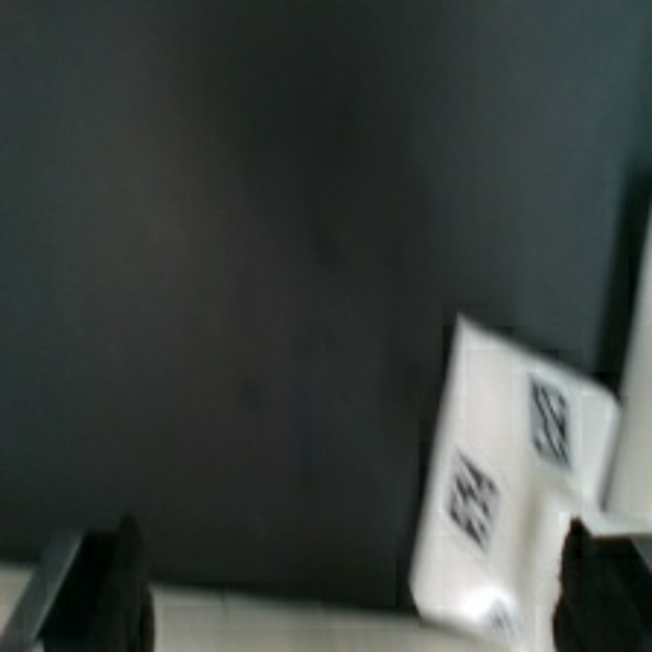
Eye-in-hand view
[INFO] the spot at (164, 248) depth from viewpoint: 8.1 inches
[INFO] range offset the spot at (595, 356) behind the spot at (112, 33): 2.0 inches
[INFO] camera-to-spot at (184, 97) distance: 7.8 inches
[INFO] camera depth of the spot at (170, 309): 8.3 inches
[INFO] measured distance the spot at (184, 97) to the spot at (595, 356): 8.4 inches
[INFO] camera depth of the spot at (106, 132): 7.7 inches
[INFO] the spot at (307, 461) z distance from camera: 9.1 inches
